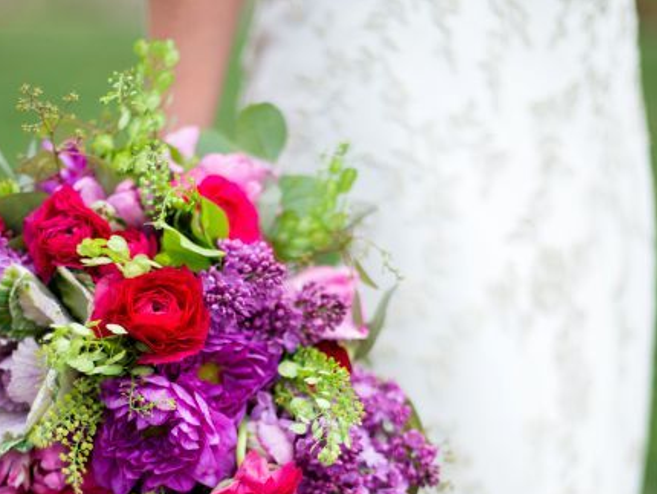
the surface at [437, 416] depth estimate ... 0.873 metres.
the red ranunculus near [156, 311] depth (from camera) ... 0.698 metres.
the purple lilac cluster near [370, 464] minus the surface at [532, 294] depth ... -0.139 metres.
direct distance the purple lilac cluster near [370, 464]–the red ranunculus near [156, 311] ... 0.140 metres.
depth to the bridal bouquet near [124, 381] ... 0.705 metres.
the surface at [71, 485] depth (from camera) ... 0.732 metres.
